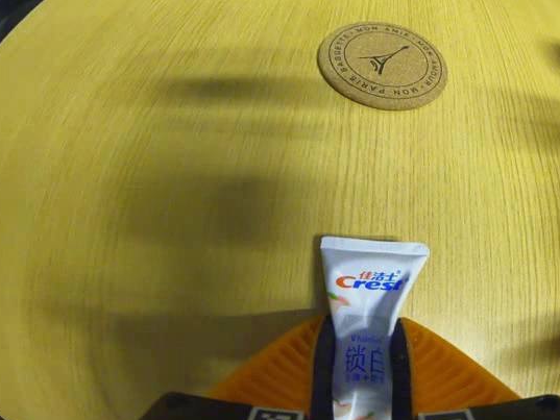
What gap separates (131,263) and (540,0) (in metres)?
0.503

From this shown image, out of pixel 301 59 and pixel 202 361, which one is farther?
pixel 301 59

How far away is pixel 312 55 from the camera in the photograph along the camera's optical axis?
199 millimetres

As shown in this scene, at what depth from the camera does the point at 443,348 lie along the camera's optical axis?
4.24 inches

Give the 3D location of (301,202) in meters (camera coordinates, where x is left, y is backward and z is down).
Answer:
(-0.011, -0.165, -0.004)

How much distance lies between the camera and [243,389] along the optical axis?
95 mm

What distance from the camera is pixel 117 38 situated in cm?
21.8

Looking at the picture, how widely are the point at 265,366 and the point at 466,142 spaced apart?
0.568 feet

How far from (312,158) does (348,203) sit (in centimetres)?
3.4

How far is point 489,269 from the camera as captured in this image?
0.480ft

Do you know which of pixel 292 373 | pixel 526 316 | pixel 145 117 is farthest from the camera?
pixel 145 117

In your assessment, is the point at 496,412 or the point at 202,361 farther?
the point at 202,361

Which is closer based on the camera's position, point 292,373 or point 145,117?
point 292,373

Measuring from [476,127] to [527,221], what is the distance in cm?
7.5

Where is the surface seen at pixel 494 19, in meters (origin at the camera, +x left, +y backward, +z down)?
(-0.190, -0.217, -0.206)

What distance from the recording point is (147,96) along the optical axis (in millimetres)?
194

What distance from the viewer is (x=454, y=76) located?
0.191 meters

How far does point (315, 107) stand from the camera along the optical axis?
0.184m

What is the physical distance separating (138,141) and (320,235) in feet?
0.400

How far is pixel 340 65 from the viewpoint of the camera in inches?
7.61

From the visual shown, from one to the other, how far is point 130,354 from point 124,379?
0.058 feet

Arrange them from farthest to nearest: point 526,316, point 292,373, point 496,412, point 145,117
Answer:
point 145,117, point 526,316, point 292,373, point 496,412

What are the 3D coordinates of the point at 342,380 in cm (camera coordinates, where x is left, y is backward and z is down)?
(-2.0, -11.7, 7.8)
